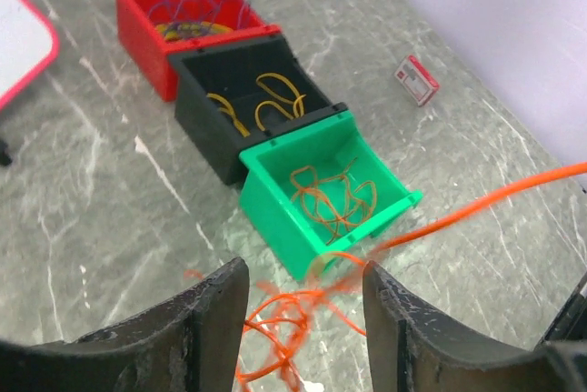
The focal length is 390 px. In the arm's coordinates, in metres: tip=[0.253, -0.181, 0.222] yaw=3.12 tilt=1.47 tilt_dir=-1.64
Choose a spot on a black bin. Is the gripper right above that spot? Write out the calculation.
Black bin: pixel (218, 70)
Spot straight below the gripper: (215, 375)
Offset right in the image: about -0.050 m
Offset up in the image: about 0.285 m
Image right, in the arm's axes = (cos(yaw), sin(yaw)) = (cos(3.12), sin(3.12)) = (-1.000, 0.022)
Image up, in the arm's axes = (-sin(yaw), cos(yaw)) = (-0.022, -1.000)
Move = offset right * image right + offset up * image up = -0.050 * (-1.000, 0.022) + 0.285 * (-0.022, -1.000) = (0.044, -0.286) m
New position = tip + move = (0.253, -0.181) + (0.044, -0.286) = (0.297, -0.467) m
Length of the move = sqrt(0.044^2 + (-0.286)^2) = 0.289 m
Lined up (within 0.02 m)? 0.289 >= 0.02, so no
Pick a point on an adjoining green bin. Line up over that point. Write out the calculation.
Adjoining green bin: pixel (325, 145)
Spot straight below the gripper: (215, 375)
Offset right in the image: about 0.075 m
Offset up in the image: about 0.233 m
Image right, in the arm's axes = (cos(yaw), sin(yaw)) = (cos(3.12), sin(3.12)) = (-1.000, 0.022)
Image up, in the arm's axes = (-sin(yaw), cos(yaw)) = (-0.022, -1.000)
Move = offset right * image right + offset up * image up = 0.075 * (-1.000, 0.022) + 0.233 * (-0.022, -1.000) = (-0.080, -0.231) m
New position = tip + move = (0.253, -0.181) + (-0.080, -0.231) = (0.173, -0.412) m
Length of the move = sqrt((-0.080)^2 + (-0.231)^2) = 0.244 m
Already lined up (within 0.02 m)? 0.244 >= 0.02, so no
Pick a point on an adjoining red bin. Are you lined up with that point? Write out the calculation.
Adjoining red bin: pixel (138, 27)
Spot straight below the gripper: (215, 375)
Offset right in the image: about -0.131 m
Offset up in the image: about 0.296 m
Image right, in the arm's axes = (cos(yaw), sin(yaw)) = (cos(3.12), sin(3.12)) = (-1.000, 0.022)
Image up, in the arm's axes = (-sin(yaw), cos(yaw)) = (-0.022, -1.000)
Move = offset right * image right + offset up * image up = -0.131 * (-1.000, 0.022) + 0.296 * (-0.022, -1.000) = (0.124, -0.299) m
New position = tip + move = (0.253, -0.181) + (0.124, -0.299) = (0.377, -0.480) m
Length of the move = sqrt(0.124^2 + (-0.299)^2) = 0.324 m
Lined up (within 0.02 m)? 0.324 >= 0.02, so no
